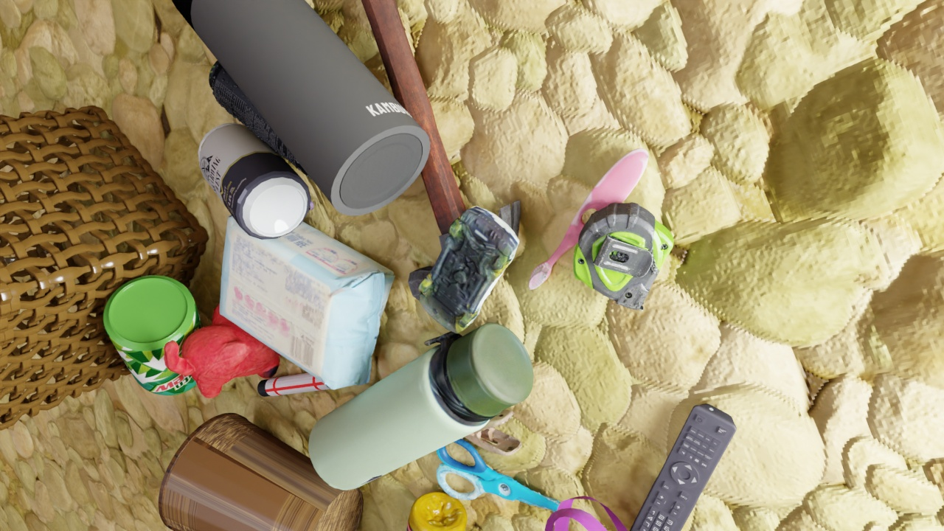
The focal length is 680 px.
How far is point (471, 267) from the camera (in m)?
0.48
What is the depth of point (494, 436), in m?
0.56
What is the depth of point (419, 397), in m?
0.54
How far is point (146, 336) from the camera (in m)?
0.67
